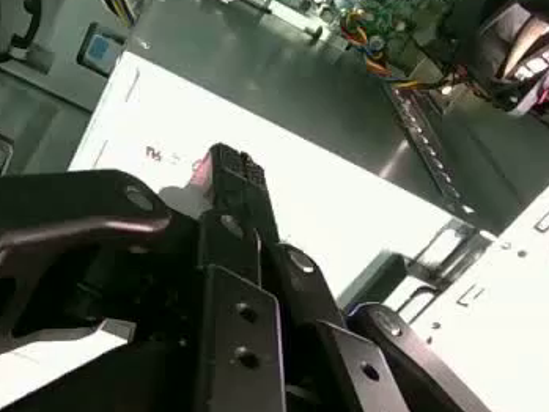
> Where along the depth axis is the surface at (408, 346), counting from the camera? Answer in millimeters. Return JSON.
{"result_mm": 116}
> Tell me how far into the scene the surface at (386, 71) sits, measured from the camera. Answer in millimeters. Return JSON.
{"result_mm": 342}
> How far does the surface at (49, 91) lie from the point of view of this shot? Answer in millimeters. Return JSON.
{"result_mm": 350}
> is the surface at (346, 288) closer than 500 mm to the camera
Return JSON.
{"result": true}
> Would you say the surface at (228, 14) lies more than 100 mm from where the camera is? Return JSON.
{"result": true}
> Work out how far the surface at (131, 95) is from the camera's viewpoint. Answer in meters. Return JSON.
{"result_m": 0.199}
